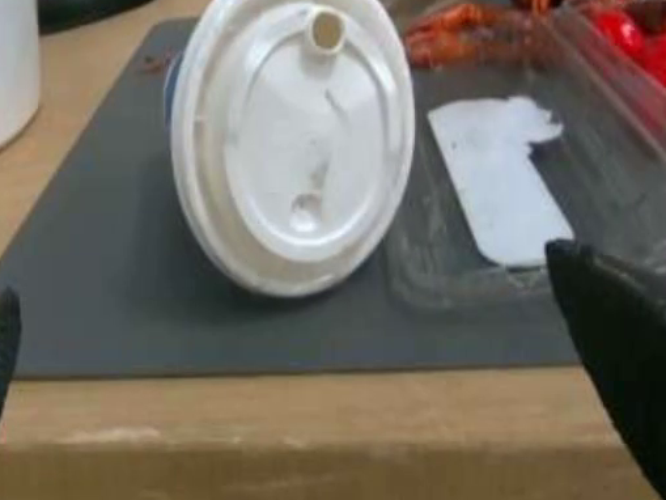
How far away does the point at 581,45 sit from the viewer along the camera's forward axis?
1.130ft

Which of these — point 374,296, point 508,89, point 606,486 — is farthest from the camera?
point 508,89

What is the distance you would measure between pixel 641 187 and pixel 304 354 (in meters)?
0.141

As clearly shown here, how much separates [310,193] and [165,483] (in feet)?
0.292

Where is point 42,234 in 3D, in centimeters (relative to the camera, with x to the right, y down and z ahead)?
(-14.2, -0.5, 29.5)

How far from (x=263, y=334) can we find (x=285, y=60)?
0.075m

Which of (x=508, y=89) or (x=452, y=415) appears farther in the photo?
(x=508, y=89)

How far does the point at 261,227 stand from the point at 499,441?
3.49 inches

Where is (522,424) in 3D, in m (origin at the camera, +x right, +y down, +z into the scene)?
(0.055, 0.039, 0.202)

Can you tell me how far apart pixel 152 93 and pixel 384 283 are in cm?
24.6

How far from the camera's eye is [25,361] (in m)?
0.227

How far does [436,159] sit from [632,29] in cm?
12.3

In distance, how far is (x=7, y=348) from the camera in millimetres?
103

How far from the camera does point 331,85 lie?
0.220 metres

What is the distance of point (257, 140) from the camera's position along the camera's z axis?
0.698 ft

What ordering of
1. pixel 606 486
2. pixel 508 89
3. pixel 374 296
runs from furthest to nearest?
pixel 508 89 > pixel 374 296 > pixel 606 486

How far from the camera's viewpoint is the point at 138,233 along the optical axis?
29.2cm

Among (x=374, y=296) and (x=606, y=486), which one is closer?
(x=606, y=486)

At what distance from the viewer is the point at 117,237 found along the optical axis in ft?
0.947

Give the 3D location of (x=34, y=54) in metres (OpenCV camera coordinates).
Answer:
(-0.198, -0.098, 0.396)

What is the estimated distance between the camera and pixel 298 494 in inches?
8.11

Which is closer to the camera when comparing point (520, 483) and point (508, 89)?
point (520, 483)

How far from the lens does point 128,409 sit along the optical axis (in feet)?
0.695
